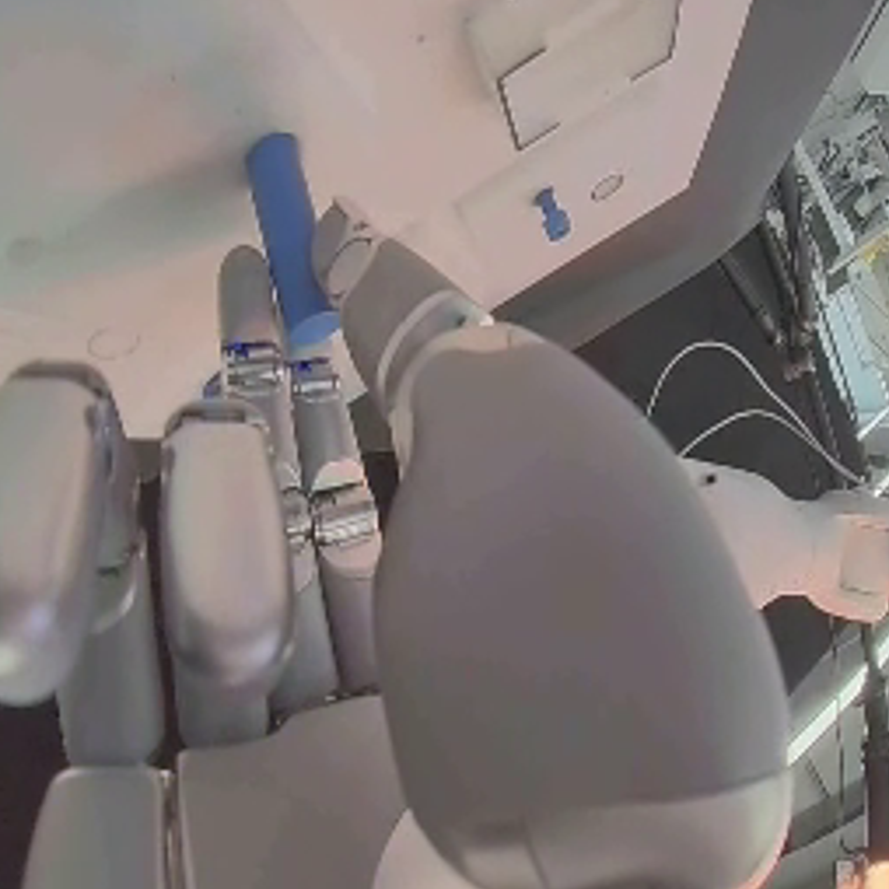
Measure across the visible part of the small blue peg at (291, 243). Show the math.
Actual size ≈ 5.6 cm
Edges: (266, 134), (314, 339)
Apparent size = sqrt((314 - 266)^2 + (339 - 134)^2) = 211 px
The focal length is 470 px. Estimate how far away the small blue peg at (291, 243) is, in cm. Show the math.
Distance = focal length * actual size / apparent size = 470 * 5.6 / 211 = 12.5 cm
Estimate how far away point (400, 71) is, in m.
0.136
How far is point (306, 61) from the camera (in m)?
0.118
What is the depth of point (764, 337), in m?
0.671
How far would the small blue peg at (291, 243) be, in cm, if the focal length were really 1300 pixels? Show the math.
Distance = focal length * actual size / apparent size = 1300 * 5.6 / 211 = 34.5 cm
